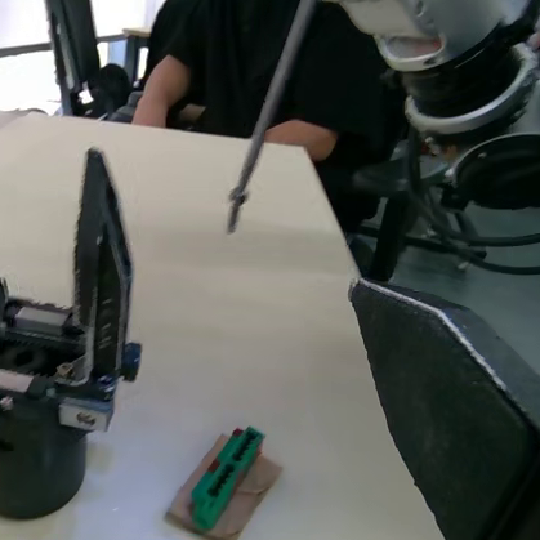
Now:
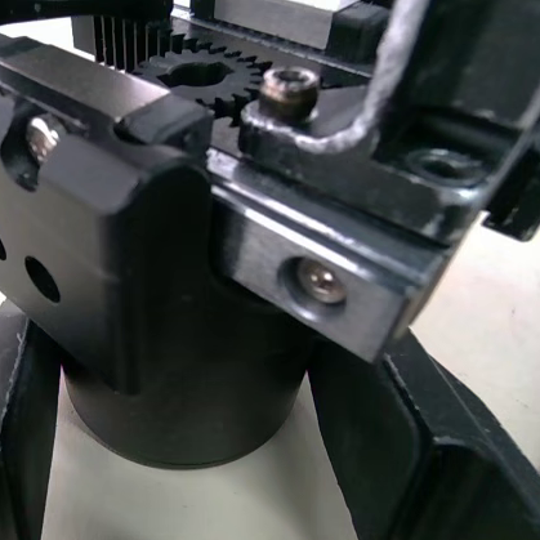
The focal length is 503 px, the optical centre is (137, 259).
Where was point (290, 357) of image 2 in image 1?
[59, 461]
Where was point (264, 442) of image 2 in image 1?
[63, 505]
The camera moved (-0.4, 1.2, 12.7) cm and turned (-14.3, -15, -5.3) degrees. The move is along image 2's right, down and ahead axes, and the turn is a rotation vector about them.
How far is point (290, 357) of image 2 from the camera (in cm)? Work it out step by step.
Same point in image 1: (59, 461)
Lens distortion: small
Without the rotation = (59, 461) rotated by (14.3, 15, 5.3) degrees = (181, 323)
Parallax in x = 181 - 290 = -109 px
Pixels from centre = 181 - 137 = 44 px
Depth = (focal length * move right - pixels from centre * move ahead) / parallax = (503 * (-0.4) - 44 * 12.7) / (-109) = (-201.2 - 558.8) / (-109) = -760 / (-109) = 7.0 cm
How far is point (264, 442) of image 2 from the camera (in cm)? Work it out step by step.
Same point in image 1: (63, 505)
Lens distortion: small
Without the rotation = (63, 505) rotated by (14.3, 15, 5.3) degrees = (182, 361)
Parallax in x = 182 - 264 = -82 px
Pixels from centre = 182 - 137 = 45 px
Depth = (focal length * move right - pixels from centre * move ahead) / parallax = (503 * (-0.4) - 45 * 12.7) / (-82) = (-201.2 - 571.5) / (-82) = -772.7 / (-82) = 9.4 cm
